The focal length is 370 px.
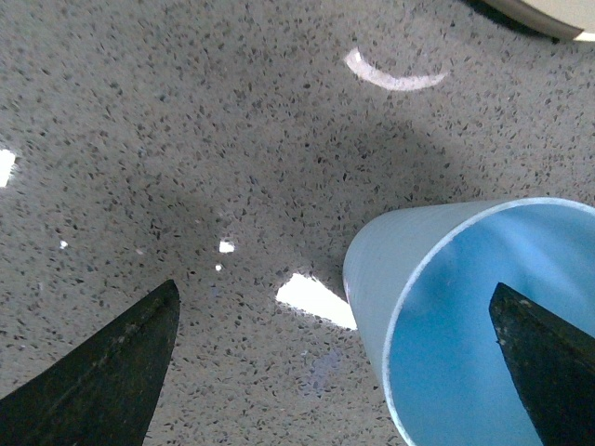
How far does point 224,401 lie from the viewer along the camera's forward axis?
166mm

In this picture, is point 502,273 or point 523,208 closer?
point 523,208

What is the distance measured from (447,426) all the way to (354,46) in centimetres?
14.5

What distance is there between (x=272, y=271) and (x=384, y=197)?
0.197 ft

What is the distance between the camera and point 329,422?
17.5cm

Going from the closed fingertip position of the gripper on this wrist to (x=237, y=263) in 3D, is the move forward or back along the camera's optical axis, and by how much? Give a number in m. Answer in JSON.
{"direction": "forward", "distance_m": 0.059}

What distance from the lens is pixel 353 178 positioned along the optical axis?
0.16m

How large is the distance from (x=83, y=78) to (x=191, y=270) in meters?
0.09

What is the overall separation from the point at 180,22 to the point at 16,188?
0.306 feet

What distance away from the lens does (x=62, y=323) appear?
15.4 centimetres

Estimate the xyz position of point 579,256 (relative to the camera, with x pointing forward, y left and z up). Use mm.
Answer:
(107, -82, -8)

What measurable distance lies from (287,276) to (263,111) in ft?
0.24

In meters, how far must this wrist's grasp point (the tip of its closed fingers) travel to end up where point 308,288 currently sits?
0.07

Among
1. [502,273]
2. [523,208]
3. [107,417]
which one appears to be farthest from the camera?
[502,273]

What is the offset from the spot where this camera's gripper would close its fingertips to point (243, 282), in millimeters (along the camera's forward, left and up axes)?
(60, 34, -5)

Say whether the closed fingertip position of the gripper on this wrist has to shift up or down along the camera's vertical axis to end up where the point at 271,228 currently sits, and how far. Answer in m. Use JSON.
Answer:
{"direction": "up", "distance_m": 0.019}

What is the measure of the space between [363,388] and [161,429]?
94 mm

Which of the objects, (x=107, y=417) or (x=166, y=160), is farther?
(x=166, y=160)

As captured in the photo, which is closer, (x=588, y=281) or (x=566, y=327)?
(x=566, y=327)

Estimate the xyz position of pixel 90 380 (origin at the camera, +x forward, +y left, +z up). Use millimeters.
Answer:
(65, 36, -27)

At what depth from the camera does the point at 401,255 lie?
0.325 ft

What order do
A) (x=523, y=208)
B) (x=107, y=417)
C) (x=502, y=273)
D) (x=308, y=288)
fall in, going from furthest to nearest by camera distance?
(x=308, y=288) → (x=502, y=273) → (x=523, y=208) → (x=107, y=417)

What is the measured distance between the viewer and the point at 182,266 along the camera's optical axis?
158 millimetres

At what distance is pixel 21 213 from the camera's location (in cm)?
14.8

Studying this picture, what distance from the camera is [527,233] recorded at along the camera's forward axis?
0.12 m

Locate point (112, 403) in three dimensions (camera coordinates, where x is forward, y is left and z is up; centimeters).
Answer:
(7.1, 3.6, -3.4)

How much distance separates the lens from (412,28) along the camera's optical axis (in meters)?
0.16
